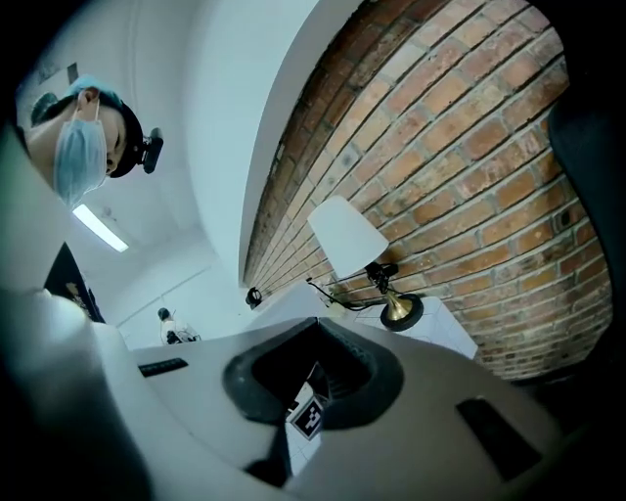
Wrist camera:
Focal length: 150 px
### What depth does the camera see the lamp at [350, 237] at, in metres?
0.32

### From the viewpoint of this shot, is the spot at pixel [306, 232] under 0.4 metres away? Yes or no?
No.

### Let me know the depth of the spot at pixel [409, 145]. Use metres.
0.26

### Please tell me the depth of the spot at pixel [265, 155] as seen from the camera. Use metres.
0.46

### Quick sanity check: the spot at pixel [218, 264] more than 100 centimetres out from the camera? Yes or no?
Yes.

